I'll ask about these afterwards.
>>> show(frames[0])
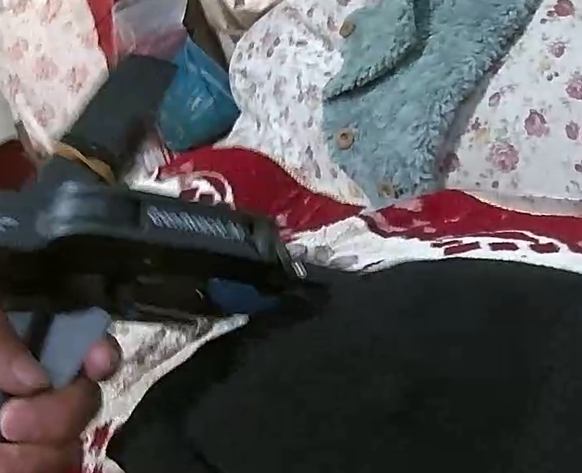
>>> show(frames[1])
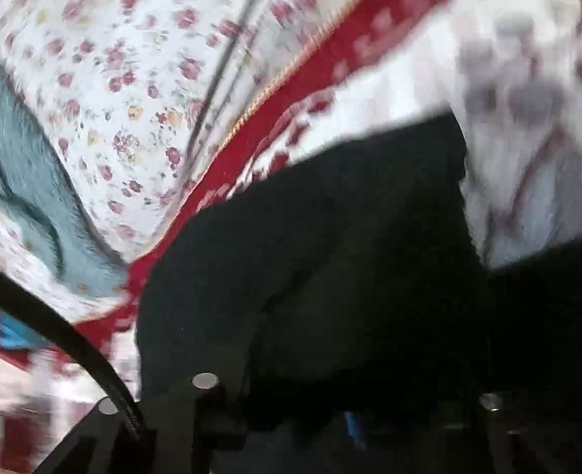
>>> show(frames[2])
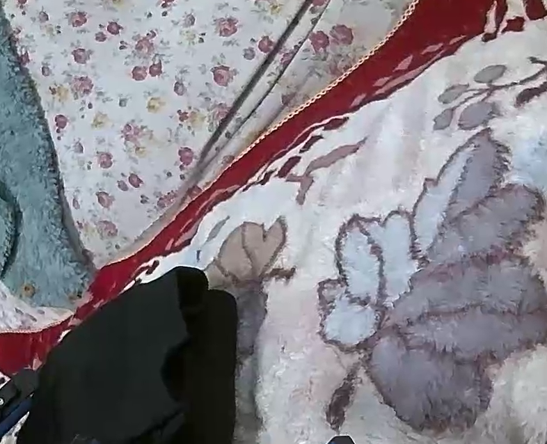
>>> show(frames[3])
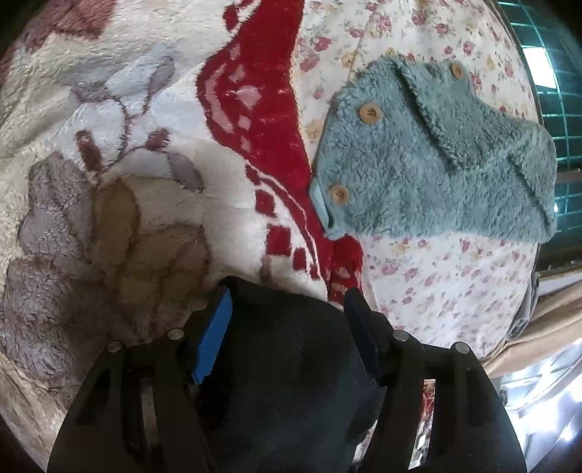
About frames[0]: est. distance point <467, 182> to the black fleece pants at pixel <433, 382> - 43.5 cm.
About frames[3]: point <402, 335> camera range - 7.8 cm.
